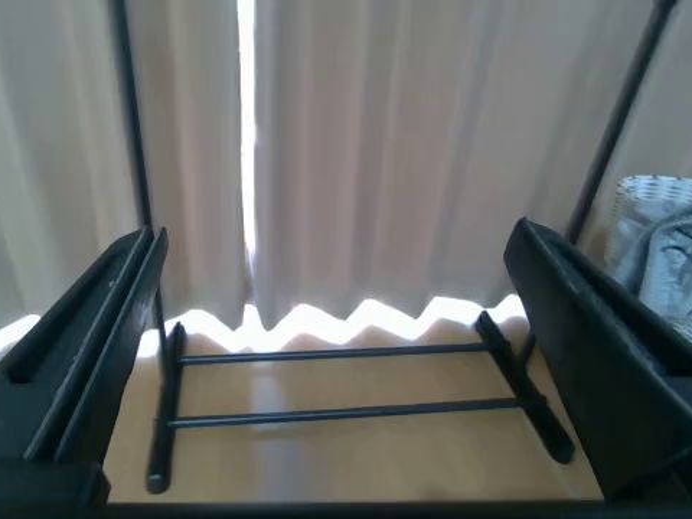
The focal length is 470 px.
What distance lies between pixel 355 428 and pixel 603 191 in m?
0.749

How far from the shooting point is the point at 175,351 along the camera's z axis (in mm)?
1025

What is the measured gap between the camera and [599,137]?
1018mm

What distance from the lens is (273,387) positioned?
989 mm

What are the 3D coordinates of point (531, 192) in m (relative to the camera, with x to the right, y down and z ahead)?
(0.396, -0.146, 1.061)

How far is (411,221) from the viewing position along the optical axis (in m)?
1.043

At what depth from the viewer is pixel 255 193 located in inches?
35.97

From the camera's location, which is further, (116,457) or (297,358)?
(297,358)

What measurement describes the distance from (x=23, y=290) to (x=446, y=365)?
970 mm

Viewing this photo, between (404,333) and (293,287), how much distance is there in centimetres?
29.5

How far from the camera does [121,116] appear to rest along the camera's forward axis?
766 mm

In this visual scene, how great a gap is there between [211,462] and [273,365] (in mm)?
254

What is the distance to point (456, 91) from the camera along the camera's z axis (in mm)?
878

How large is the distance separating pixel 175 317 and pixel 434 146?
706 mm

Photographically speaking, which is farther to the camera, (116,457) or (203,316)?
(203,316)

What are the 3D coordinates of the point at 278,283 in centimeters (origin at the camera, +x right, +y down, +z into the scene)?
(-15.5, 5.3, 106.0)

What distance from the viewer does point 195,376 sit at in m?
0.990

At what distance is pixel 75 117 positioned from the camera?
2.615 feet

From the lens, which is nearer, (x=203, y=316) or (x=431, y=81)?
(x=431, y=81)

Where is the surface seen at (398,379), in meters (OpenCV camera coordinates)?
(0.110, 0.260, 1.038)

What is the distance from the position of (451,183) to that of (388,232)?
16.9 cm
